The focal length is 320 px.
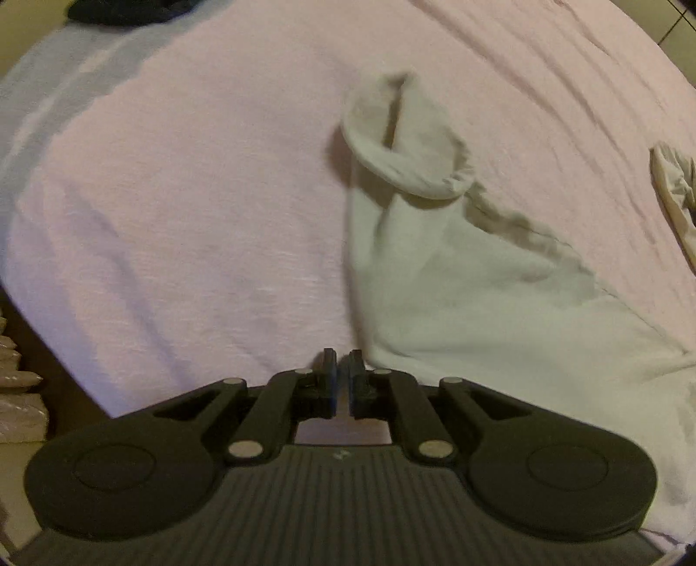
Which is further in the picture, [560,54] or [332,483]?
[560,54]

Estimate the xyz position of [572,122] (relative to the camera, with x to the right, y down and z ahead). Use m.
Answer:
(0.187, -0.141, 0.193)

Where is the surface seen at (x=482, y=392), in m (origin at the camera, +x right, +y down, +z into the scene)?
(0.039, 0.029, 0.085)

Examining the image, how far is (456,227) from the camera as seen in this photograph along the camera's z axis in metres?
0.150

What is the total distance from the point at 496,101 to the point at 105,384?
0.316 metres

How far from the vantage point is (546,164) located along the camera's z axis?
0.181 metres

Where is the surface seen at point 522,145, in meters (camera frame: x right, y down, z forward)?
(0.119, -0.100, 0.180)

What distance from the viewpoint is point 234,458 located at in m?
0.060

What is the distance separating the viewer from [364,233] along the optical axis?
15.2 centimetres

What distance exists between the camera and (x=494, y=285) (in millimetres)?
151

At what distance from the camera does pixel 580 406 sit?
0.150 metres

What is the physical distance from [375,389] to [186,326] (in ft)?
0.348

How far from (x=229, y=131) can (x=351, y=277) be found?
4.43 inches

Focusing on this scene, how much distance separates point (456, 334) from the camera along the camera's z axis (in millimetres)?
149

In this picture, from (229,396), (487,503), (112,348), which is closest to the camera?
(487,503)

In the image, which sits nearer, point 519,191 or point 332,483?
point 332,483

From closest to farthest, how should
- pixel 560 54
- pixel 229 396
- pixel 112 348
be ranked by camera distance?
pixel 229 396, pixel 112 348, pixel 560 54

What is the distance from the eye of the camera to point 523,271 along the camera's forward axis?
0.495ft

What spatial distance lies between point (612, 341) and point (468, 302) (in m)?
0.116

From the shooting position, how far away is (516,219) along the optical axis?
156 millimetres

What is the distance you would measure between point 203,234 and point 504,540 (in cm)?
17.2

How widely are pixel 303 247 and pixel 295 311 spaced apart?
3.2 centimetres

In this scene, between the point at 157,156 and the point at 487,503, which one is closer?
the point at 487,503
